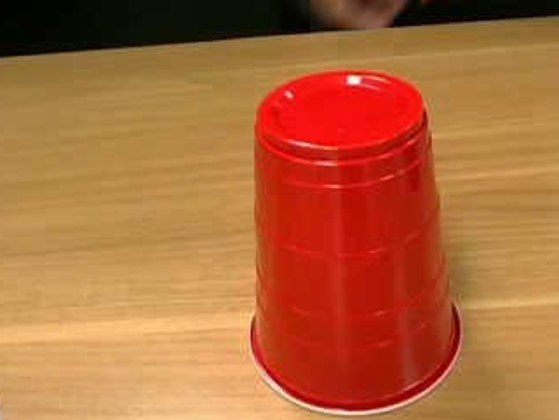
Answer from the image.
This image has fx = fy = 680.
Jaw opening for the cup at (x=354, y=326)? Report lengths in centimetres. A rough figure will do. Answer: My estimate is 7 centimetres.
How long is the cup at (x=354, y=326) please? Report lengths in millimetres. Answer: I make the cup at (x=354, y=326) about 136 millimetres.
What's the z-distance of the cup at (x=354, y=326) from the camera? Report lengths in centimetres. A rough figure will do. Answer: Looks like 26 centimetres.
